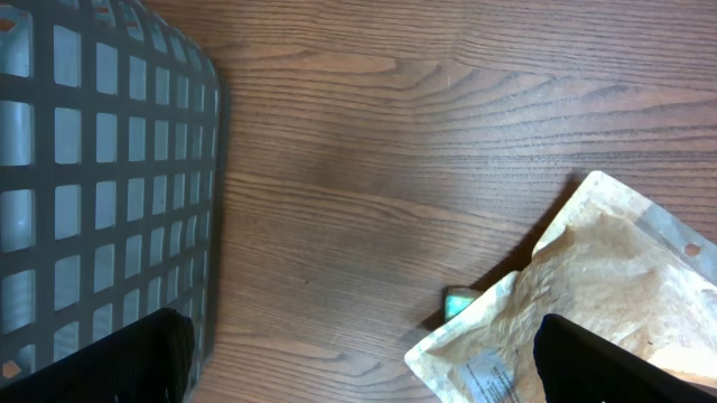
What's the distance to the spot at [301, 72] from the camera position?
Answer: 33.5cm.
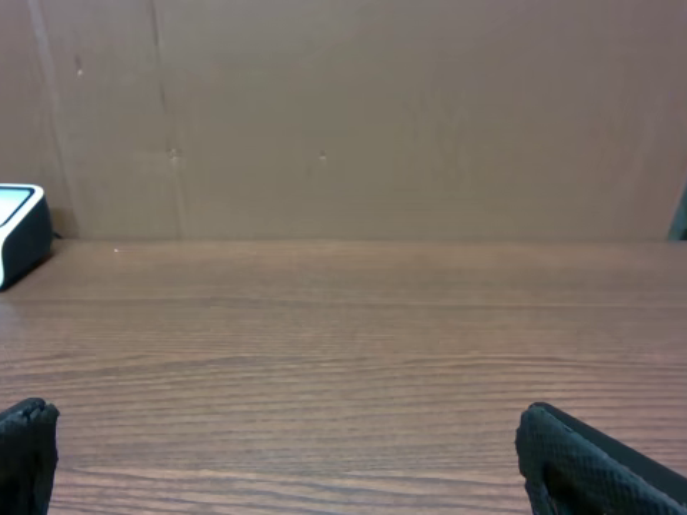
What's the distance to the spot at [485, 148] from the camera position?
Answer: 60.3cm.
